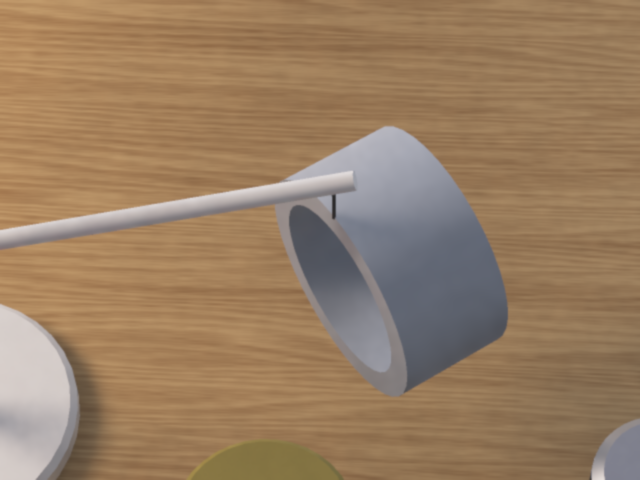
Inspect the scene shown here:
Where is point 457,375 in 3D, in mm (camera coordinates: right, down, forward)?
(63, 62, 898)

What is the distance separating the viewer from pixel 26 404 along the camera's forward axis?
87.6cm

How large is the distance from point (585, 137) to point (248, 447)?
0.316 metres

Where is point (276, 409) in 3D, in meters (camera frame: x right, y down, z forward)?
(-0.020, 0.077, 0.889)

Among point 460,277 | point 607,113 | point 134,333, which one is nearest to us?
point 460,277

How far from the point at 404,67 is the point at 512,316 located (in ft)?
0.501

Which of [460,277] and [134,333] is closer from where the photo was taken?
[460,277]

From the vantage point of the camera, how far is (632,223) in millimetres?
941

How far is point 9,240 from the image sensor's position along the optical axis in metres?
0.756

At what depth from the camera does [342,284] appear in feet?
2.727

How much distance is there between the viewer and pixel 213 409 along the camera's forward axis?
35.03 inches

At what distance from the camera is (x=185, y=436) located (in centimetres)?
88.3

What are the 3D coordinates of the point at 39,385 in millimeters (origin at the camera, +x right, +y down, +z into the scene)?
(-126, 65, 882)

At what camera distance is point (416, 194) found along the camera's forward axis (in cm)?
75.6

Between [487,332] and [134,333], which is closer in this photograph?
[487,332]

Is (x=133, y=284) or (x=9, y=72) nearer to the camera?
(x=133, y=284)

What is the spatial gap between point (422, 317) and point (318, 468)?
0.245 ft

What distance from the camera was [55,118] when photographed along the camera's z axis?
3.209 feet

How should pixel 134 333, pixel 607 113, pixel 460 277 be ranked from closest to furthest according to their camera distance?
pixel 460 277 → pixel 134 333 → pixel 607 113

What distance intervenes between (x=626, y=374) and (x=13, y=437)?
0.277 m

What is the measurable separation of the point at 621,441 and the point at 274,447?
0.129m

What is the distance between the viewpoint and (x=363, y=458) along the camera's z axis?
87.6cm
